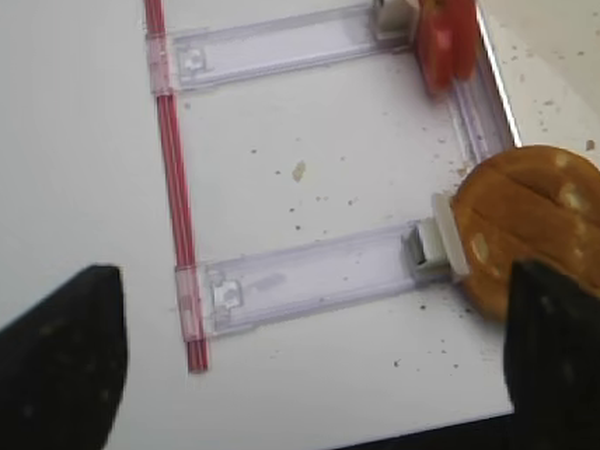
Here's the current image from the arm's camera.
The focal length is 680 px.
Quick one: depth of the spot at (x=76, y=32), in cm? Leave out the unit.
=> 40.3
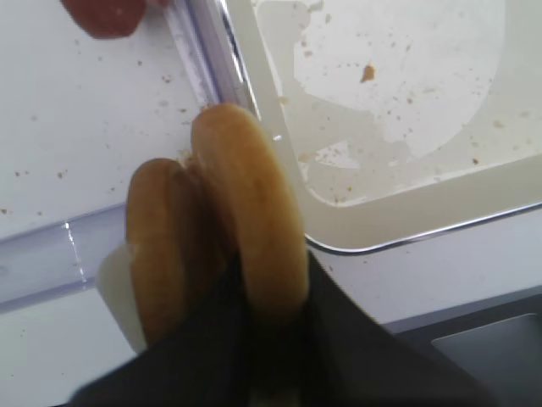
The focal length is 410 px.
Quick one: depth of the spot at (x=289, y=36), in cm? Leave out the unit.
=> 15.9
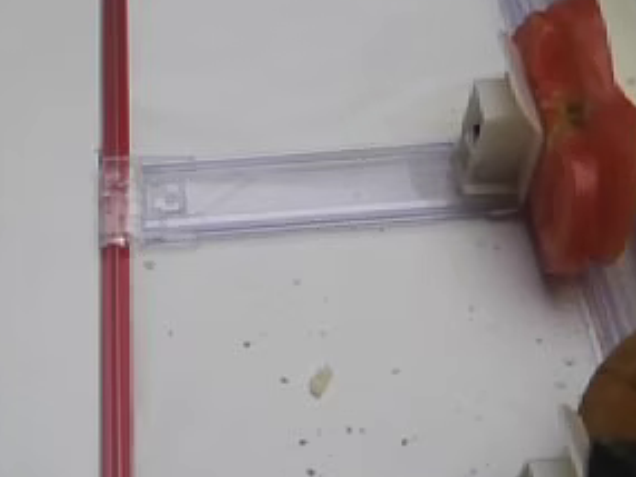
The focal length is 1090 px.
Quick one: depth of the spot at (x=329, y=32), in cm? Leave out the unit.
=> 45.5
